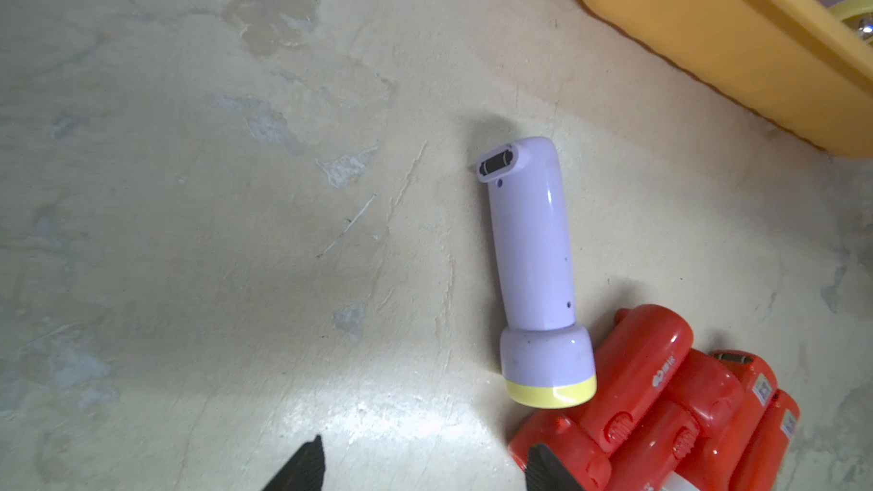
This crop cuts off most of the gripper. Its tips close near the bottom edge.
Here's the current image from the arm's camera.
- In the wrist camera image, what side-to-side and up-down translation aligns the tool tip with the yellow tray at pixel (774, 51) (inches)? Round it.
- right 7 inches, then up 4 inches
- How far is the lilac flashlight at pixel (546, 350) from the end of the gripper fingers (inches)? Round it.
- 3 inches
- What's the forward offset of the yellow tray from the fingertips along the tool axis (inches)? Round it.
- 6 inches
